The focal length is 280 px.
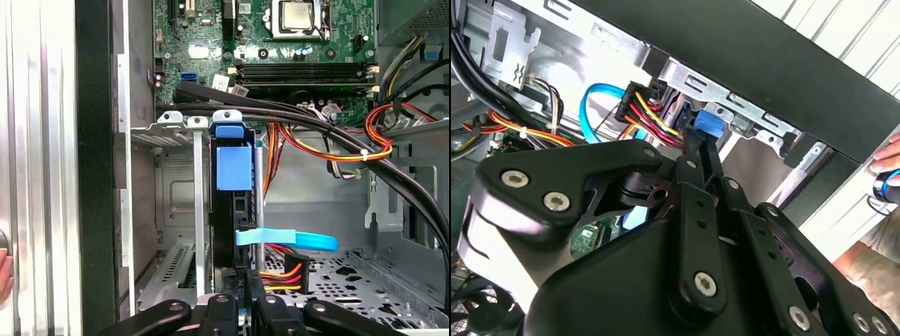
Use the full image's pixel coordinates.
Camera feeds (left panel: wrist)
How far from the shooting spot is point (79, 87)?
150mm

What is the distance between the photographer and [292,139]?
24.6 centimetres

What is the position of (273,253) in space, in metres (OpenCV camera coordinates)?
(0.055, 0.093, 0.313)

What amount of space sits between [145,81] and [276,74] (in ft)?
0.459

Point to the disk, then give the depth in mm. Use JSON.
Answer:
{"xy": [233, 210], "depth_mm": 172}

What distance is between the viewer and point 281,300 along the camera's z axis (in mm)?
111

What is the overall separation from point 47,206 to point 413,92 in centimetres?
45.1

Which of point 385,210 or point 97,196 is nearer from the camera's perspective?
point 97,196

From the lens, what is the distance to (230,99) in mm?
238

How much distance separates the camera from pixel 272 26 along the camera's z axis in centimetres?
30.3

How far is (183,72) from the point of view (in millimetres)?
307

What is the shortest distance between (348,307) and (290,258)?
0.074 meters

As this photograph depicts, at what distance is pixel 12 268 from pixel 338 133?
39.0 centimetres

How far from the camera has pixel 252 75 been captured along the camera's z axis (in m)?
0.300

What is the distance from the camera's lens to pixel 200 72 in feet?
1.009

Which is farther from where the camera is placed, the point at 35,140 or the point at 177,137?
the point at 35,140

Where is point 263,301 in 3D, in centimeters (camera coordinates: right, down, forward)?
(1.5, 5.2, 11.0)

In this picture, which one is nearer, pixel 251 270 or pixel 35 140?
pixel 251 270

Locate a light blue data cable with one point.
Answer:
(287, 240)
